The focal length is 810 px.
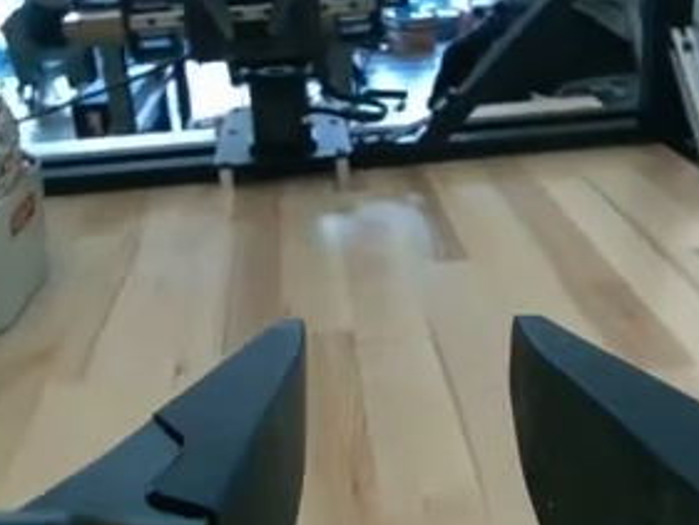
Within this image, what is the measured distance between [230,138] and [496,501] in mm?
535

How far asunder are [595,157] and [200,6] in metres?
0.396

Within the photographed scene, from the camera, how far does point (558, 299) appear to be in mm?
510

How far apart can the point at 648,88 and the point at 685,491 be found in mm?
772

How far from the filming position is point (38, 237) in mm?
574

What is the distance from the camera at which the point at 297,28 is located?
56.0 cm

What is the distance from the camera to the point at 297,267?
0.582 m

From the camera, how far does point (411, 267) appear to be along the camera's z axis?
56.9cm

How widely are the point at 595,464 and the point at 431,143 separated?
0.701 meters

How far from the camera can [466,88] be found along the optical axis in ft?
2.475

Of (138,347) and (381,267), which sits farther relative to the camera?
(381,267)

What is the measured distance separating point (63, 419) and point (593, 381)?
0.392 meters

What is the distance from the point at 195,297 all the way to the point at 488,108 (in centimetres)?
42.9

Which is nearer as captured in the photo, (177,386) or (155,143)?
(177,386)

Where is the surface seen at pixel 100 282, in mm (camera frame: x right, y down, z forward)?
(-179, 14, 577)

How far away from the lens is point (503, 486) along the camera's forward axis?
1.188ft

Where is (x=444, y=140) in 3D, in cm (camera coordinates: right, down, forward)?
(9.0, -11.7, 76.7)

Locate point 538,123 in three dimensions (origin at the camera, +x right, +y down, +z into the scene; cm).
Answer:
(18.7, -13.9, 79.7)

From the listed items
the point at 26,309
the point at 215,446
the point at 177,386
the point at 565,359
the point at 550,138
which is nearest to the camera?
the point at 215,446

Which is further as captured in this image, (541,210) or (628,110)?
(628,110)

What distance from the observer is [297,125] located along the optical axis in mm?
751

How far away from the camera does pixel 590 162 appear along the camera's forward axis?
2.438ft

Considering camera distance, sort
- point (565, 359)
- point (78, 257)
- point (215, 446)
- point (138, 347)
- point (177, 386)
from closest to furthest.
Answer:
point (215, 446) < point (565, 359) < point (177, 386) < point (138, 347) < point (78, 257)
